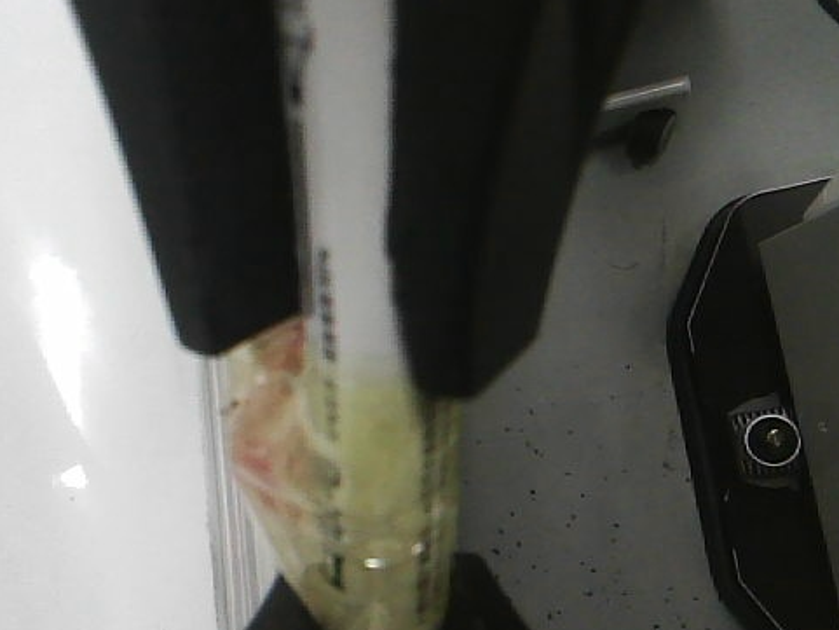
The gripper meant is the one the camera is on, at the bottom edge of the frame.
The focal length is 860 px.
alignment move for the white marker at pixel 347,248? 0.3 centimetres left, 5.5 centimetres up
